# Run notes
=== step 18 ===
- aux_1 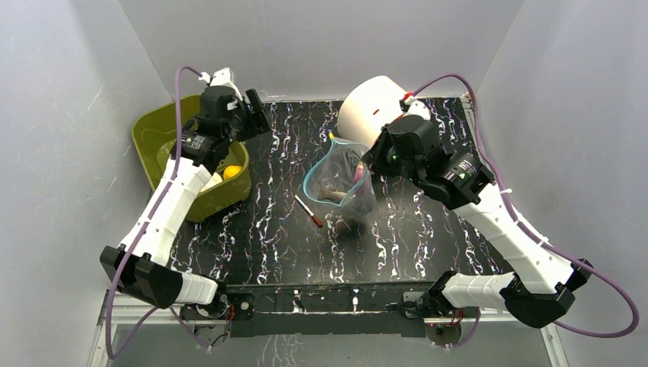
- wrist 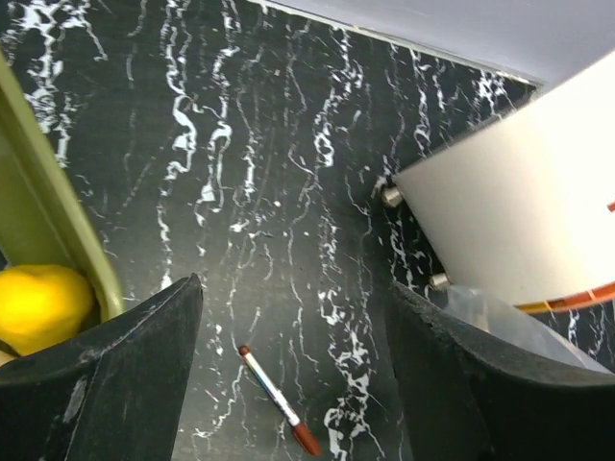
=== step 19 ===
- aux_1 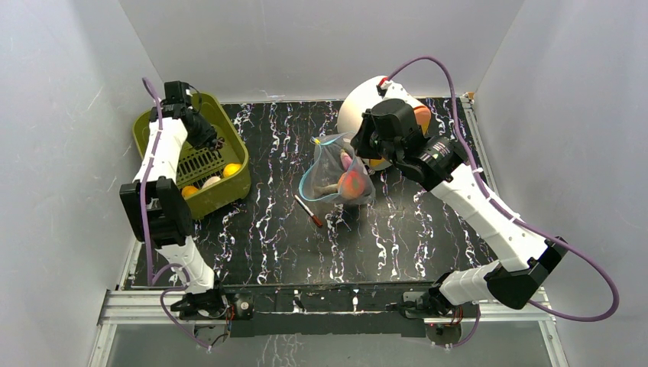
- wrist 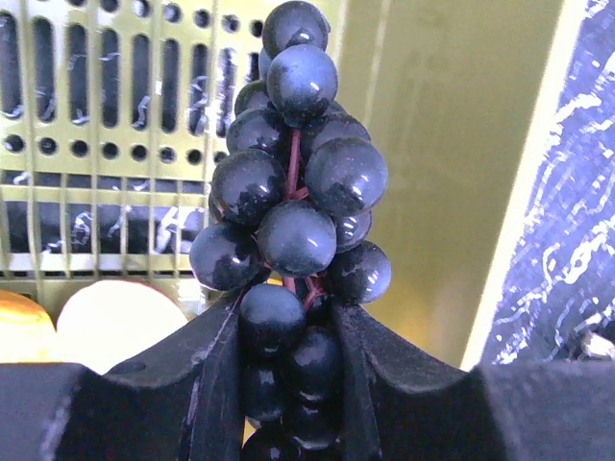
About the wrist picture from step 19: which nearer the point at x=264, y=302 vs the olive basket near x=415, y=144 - The point at x=264, y=302.
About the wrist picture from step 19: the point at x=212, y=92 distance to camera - 0.24 m.
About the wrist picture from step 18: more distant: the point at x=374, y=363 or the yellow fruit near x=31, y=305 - The point at x=374, y=363.
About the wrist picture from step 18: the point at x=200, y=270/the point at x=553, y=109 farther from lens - The point at x=200, y=270.
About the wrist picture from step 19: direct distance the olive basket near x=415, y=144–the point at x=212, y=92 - 0.12 m.
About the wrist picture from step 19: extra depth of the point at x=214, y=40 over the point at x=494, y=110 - 0.08 m.
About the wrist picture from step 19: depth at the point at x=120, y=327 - 0.23 m.
